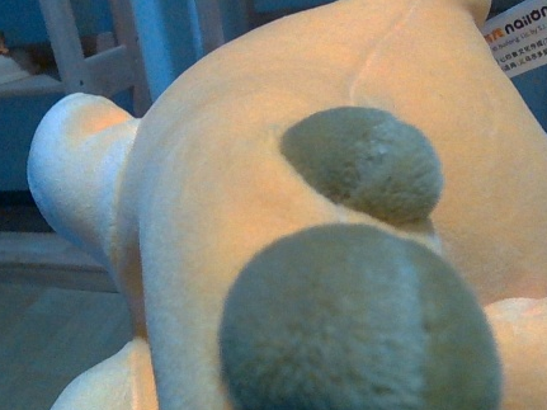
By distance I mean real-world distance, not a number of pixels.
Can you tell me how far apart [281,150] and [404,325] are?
0.03 metres

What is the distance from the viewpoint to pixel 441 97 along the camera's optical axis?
0.384 ft

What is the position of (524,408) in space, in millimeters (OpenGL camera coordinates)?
(47, -38, -98)

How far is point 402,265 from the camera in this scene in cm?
6.2

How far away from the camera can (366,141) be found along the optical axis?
0.07 m

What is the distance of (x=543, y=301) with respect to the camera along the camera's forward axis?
0.11 m

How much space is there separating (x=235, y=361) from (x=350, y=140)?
3.2 centimetres

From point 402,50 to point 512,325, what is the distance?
0.07 metres

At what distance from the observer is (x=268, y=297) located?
6.3cm

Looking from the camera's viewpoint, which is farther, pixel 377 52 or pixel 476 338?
pixel 377 52

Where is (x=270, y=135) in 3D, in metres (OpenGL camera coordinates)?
(0.000, 0.010, -0.074)

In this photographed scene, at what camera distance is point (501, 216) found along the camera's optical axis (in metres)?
0.11

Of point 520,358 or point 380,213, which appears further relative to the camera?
point 520,358

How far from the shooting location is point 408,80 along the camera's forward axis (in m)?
0.12

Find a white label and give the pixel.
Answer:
[543,24]

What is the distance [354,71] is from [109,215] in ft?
0.21

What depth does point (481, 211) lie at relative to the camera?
11.2 cm

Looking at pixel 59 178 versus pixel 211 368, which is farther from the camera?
pixel 59 178
